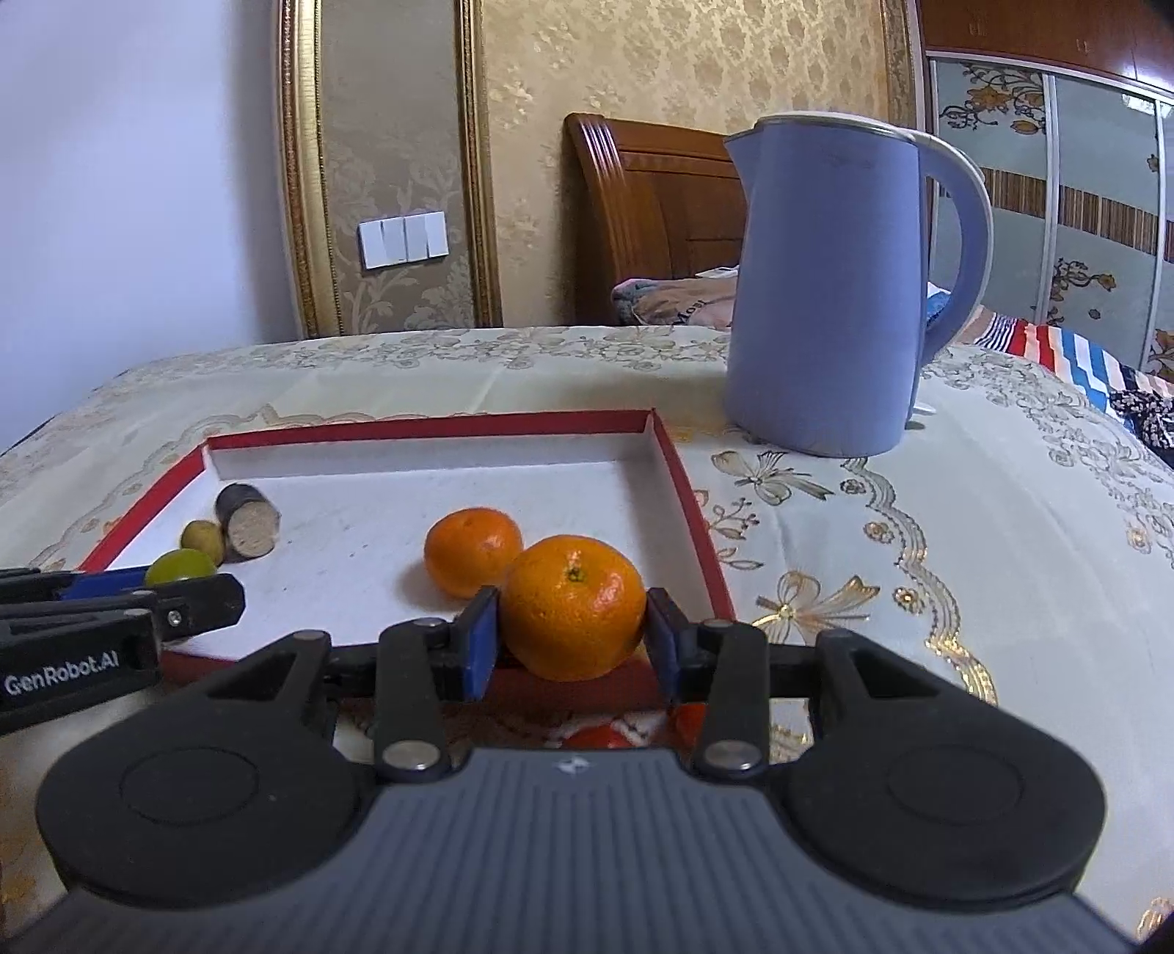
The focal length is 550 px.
Q1. For grasp planning purposes, which is wider in reality, the orange at pixel [572, 594] or the blue kettle?
A1. the blue kettle

Q2. To be at the embroidered cream cloth at pixel [1012, 538], must the orange at pixel [572, 594] go farther from the camera or closer to it?
A2. farther

Q3. For the red-rimmed white tray at pixel [360, 494], the stationary target, which direction must the blue kettle be moved horizontally in the image?
A3. left

Q4. In the picture, does the path from the blue kettle to the red-rimmed white tray at pixel [360, 494] go down or up?
A4. down

Q5. To reach the embroidered cream cloth at pixel [1012, 538], does the red-rimmed white tray at pixel [360, 494] need to go left or right, judging by the image?
A5. right

Q6. What horizontal direction, left or right, takes the red-rimmed white tray at pixel [360, 494] to the orange at pixel [572, 594] in this picture?
A6. right

Q7. The red-rimmed white tray at pixel [360, 494] is fixed. To meet it, should the orange at pixel [572, 594] go farther from the camera or closer to the camera? Reply with one of those two words.
A7. farther

Q8. If the orange at pixel [572, 594] stays put, does the blue kettle need a nudge closer to the camera or farther from the camera to meet it?
A8. closer

